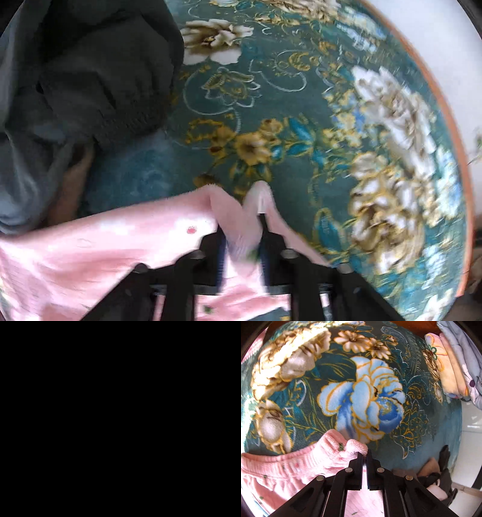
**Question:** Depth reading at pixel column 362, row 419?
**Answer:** around 17.8 centimetres

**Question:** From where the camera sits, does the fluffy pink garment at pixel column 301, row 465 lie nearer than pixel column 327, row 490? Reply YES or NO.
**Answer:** NO

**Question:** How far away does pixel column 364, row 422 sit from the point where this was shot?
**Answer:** around 17.9 centimetres

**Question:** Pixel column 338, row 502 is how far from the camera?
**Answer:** around 3.9 centimetres

